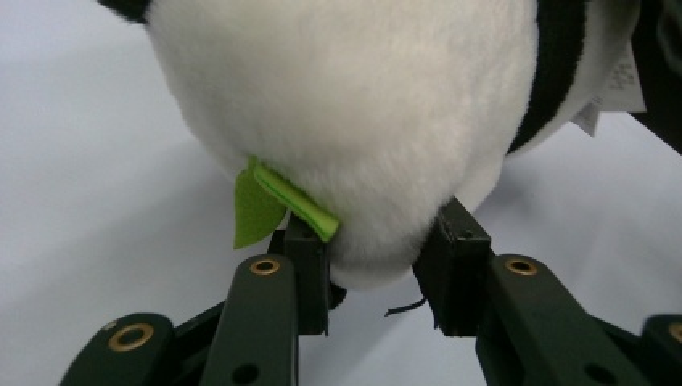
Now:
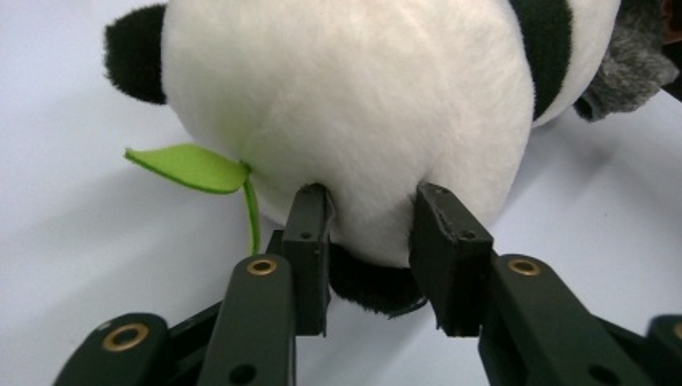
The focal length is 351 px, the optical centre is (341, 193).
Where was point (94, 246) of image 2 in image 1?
[7, 186]
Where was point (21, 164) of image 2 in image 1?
out of view
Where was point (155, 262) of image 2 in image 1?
[76, 206]
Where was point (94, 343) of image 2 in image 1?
on the gripper
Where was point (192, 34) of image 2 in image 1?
out of view
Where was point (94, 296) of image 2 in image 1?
[3, 234]
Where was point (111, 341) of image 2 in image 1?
on the gripper
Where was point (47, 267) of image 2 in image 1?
out of view
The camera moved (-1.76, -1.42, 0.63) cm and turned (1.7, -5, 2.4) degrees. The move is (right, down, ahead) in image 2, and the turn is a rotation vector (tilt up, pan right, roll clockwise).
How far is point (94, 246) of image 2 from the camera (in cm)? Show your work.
In image 1: (7, 186)
Lens distortion: small
With the camera's turn undone = (7, 186) rotated by (-1.7, 5, -2.4) degrees = (61, 209)
Disparity in y = 209 - 246 = -37 px
Pixels from centre = 209 - 193 = 16 px
Depth = (focal length * move down - pixels from centre * move ahead) / disparity = (351 * (-1.42) - 16 * 0.63) / (-37) = (-498.42 - 10.08) / (-37) = -508.5 / (-37) = 13.7 cm
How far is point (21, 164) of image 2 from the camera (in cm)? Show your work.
In image 1: out of view, so can't triangulate
Estimated depth ~ 14.4 cm
